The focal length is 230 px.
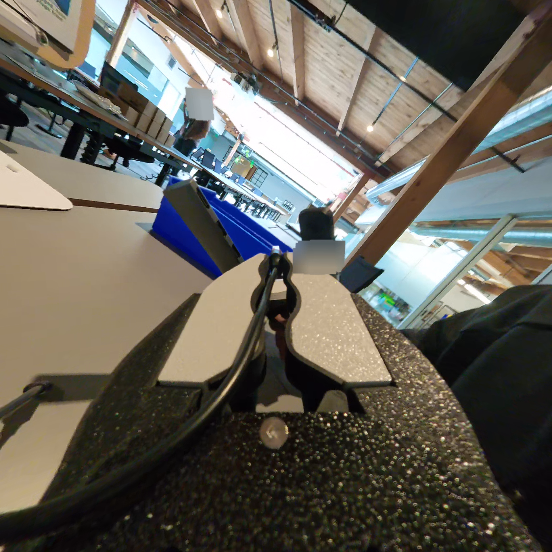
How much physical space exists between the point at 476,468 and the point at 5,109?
7.997 feet

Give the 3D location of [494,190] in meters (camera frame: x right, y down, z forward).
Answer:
(2.949, -1.160, 3.131)

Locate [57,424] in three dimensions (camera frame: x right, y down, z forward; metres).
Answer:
(-0.124, 0.084, 0.131)

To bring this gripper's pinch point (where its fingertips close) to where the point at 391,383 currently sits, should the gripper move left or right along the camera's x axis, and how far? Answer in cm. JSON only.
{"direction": "right", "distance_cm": 3.2}

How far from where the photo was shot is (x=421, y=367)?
2.70 inches

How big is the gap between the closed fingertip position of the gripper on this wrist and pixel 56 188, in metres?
0.40

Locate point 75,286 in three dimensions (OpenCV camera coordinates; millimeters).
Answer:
(-188, 10, 217)

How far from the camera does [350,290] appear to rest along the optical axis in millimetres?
1097

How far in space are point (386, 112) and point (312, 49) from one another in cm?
167.6

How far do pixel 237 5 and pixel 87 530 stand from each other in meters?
6.07

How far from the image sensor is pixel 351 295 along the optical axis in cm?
9.7

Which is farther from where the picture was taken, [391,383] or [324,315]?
[324,315]

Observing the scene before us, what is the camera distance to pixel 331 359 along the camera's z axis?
70 millimetres

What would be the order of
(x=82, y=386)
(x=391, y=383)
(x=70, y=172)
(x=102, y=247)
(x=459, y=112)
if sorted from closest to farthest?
(x=391, y=383) → (x=82, y=386) → (x=102, y=247) → (x=70, y=172) → (x=459, y=112)

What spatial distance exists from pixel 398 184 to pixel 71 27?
4.96m

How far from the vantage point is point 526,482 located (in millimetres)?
216

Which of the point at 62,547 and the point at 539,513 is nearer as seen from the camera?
the point at 62,547

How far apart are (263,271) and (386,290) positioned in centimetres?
458.4

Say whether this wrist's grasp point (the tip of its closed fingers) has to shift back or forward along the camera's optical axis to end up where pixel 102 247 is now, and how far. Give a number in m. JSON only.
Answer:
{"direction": "forward", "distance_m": 0.148}

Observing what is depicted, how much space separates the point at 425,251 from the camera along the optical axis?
3870mm

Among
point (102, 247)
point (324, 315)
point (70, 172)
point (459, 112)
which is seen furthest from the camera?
point (459, 112)

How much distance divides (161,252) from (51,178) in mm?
198

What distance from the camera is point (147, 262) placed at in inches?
12.90

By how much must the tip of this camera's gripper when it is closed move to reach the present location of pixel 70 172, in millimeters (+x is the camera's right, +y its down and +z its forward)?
(-371, -177, 274)

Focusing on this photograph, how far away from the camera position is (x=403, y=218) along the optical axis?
1.70 metres

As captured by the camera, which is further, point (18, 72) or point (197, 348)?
point (18, 72)

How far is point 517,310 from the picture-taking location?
0.32m
